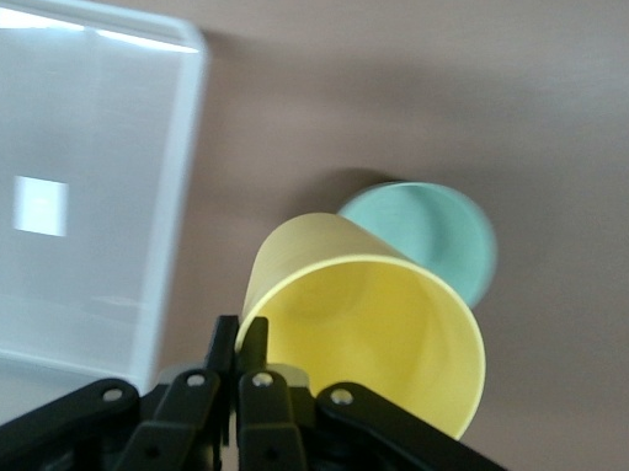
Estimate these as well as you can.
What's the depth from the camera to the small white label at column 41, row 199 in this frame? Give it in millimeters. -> 380 mm.
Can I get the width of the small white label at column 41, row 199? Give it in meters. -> 0.042 m.
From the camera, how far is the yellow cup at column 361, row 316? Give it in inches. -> 9.0 in.
